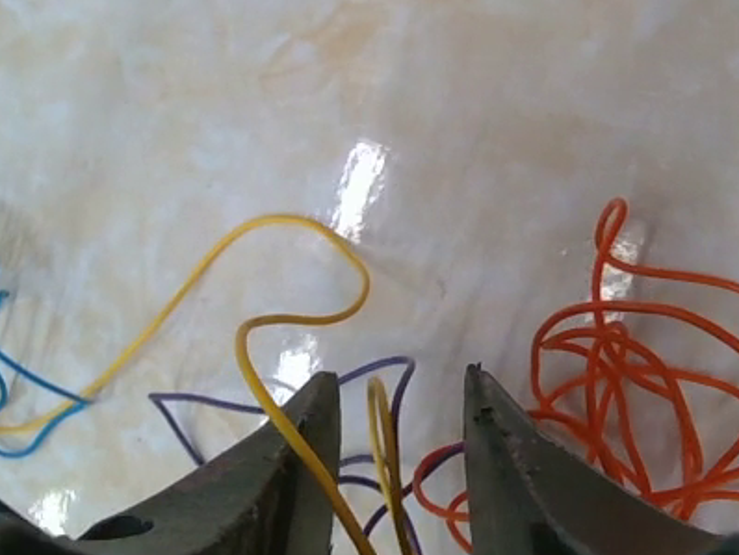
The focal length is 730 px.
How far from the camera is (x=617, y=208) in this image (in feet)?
0.536

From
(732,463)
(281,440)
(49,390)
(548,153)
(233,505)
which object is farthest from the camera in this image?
(49,390)

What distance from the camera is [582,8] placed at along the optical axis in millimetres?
168

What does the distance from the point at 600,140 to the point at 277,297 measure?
0.312ft

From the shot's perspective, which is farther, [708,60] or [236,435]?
[236,435]

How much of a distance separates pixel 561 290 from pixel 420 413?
1.86 inches

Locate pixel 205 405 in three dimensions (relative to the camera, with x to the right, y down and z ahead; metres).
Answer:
(-0.047, 0.037, 0.214)

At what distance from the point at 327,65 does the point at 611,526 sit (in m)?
0.155

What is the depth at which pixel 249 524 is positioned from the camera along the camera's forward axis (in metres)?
0.076

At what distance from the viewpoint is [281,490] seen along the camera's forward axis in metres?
0.088

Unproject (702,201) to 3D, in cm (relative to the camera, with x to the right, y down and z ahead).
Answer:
(7.3, -1.7, 15.5)

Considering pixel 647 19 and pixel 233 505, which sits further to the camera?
pixel 647 19

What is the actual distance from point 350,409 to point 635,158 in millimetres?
95

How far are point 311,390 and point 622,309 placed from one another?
7.7 cm

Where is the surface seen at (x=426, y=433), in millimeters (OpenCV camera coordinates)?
(14, 39, 183)

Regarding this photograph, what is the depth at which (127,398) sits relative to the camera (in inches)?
8.93

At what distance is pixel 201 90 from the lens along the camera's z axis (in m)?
0.217

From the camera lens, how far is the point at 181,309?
0.219m

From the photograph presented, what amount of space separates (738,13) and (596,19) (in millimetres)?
31

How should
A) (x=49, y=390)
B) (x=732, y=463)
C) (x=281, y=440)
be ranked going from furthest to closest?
(x=49, y=390) → (x=732, y=463) → (x=281, y=440)

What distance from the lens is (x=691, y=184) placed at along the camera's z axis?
0.156 meters

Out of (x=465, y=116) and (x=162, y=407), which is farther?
(x=162, y=407)

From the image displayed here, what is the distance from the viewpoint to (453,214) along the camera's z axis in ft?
0.594
